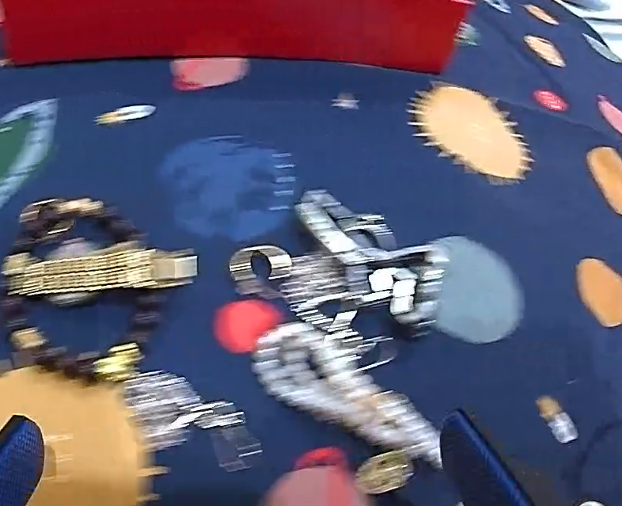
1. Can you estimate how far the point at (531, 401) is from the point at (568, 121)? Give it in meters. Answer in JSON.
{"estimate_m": 0.195}
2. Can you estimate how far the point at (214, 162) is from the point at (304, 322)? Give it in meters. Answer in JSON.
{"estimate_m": 0.075}
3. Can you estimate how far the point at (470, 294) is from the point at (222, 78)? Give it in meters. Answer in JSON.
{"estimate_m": 0.149}
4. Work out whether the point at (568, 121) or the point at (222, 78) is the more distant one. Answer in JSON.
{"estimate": "point at (568, 121)"}
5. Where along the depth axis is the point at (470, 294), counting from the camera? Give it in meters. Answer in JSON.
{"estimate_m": 0.183}
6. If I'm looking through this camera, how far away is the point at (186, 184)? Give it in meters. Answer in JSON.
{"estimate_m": 0.183}
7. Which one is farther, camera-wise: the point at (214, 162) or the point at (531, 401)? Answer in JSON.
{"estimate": "point at (214, 162)"}
